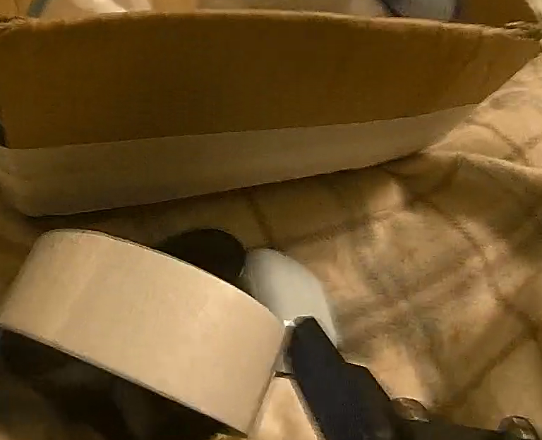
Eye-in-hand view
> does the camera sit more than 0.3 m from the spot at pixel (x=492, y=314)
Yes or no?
no
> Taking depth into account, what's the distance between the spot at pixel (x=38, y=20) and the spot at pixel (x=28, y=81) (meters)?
0.015
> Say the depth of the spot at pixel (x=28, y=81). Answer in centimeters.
7.5
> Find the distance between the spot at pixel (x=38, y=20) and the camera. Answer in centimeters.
6.5
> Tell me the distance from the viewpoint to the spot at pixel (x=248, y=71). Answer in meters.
0.100
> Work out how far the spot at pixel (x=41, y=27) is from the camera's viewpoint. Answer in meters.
0.065
